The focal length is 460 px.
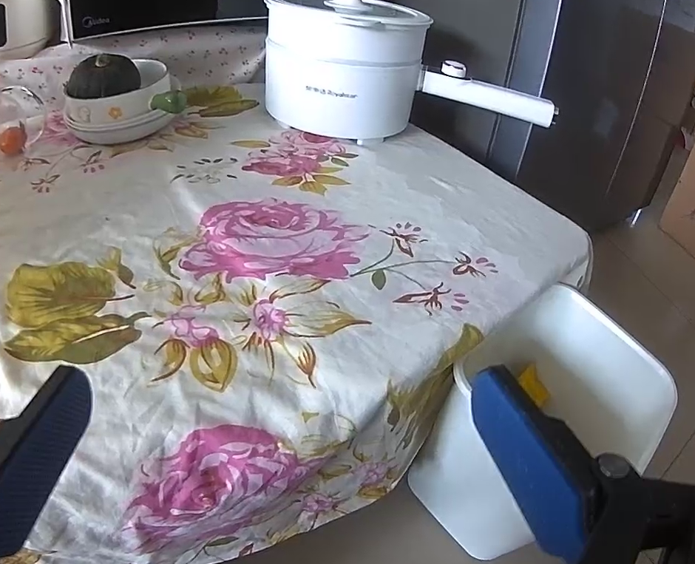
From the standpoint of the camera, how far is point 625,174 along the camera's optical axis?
0.958 metres

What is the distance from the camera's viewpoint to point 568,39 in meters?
0.554

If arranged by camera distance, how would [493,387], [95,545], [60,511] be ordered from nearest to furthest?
[493,387] < [60,511] < [95,545]

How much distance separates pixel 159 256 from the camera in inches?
15.36

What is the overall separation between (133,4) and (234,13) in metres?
0.168

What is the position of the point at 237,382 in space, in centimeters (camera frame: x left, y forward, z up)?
(7.5, 30.6, -7.1)

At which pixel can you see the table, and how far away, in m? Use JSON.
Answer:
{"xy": [166, 251], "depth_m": 0.396}

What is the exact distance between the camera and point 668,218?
1171mm

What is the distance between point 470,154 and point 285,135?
35.7 cm

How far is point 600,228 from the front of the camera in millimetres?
1125

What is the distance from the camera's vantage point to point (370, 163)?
0.568m

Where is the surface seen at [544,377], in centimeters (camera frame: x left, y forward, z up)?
(-27.0, 56.9, -13.1)

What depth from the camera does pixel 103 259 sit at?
0.371 meters

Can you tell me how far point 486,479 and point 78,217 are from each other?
49.9cm

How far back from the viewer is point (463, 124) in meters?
0.766

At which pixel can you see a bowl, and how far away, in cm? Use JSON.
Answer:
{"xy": [118, 117], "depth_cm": 48.9}

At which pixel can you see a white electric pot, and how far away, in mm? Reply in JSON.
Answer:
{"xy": [343, 72], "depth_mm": 520}

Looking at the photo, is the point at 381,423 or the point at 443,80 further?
the point at 443,80

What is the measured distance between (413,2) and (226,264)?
683 mm

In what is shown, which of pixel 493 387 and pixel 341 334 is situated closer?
pixel 493 387
